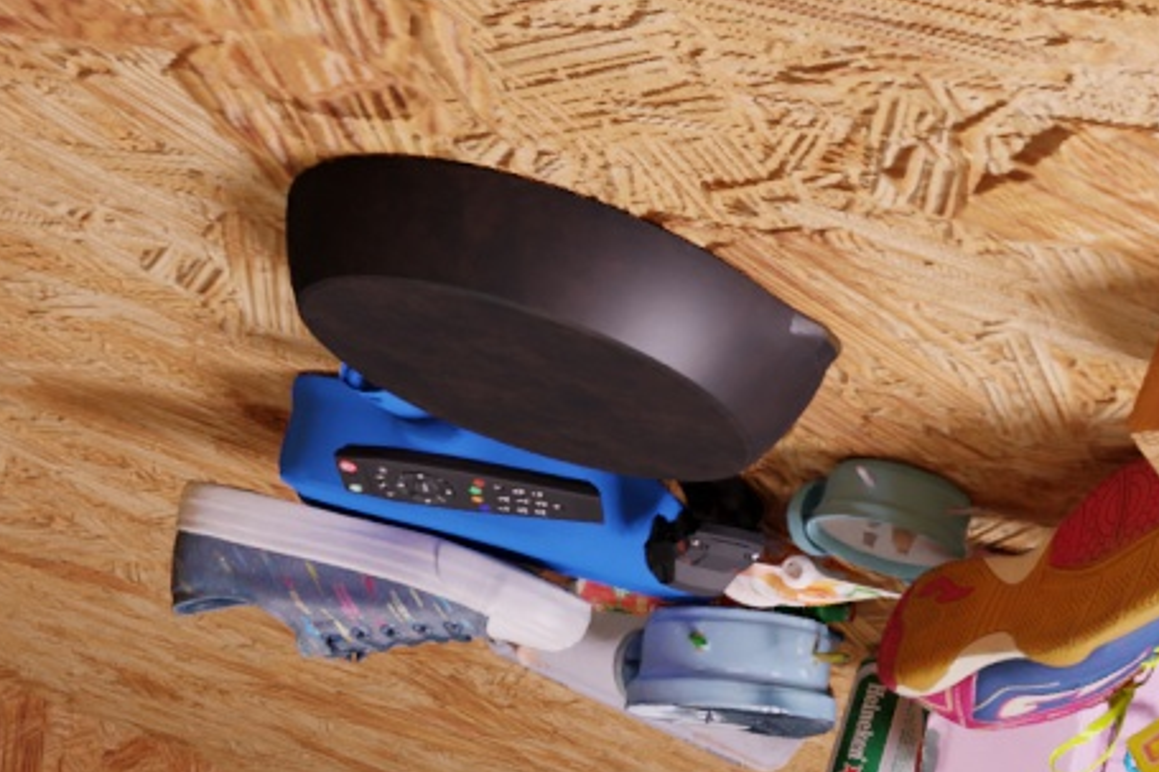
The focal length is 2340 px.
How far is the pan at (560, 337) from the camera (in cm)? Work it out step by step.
Edges: (284, 228), (812, 403)
True size parallel to the image plane ≈ 24.0 cm
Size in the image = √((812 − 284)² + (403 − 228)²) = 556 px
Depth = focal length × true size ÷ size in the image = 2340 × 24.0 ÷ 556 = 101.0 cm
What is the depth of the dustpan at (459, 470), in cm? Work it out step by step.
Edges: (279, 475), (691, 593)
True size parallel to the image plane ≈ 21.2 cm
Size in the image = √((691 − 279)² + (593 − 475)²) = 429 px
Depth = focal length × true size ÷ size in the image = 2340 × 21.2 ÷ 429 = 115.6 cm
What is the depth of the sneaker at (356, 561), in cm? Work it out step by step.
Edges: (178, 540), (582, 638)
True size parallel to the image plane ≈ 22.4 cm
Size in the image = √((582 − 178)² + (638 − 540)²) = 416 px
Depth = focal length × true size ÷ size in the image = 2340 × 22.4 ÷ 416 = 126.0 cm
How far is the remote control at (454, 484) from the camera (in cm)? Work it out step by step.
Edges: (335, 465), (601, 507)
True size parallel to the image plane ≈ 12.4 cm
Size in the image = √((601 − 335)² + (507 − 465)²) = 269 px
Depth = focal length × true size ÷ size in the image = 2340 × 12.4 ÷ 269 = 107.9 cm
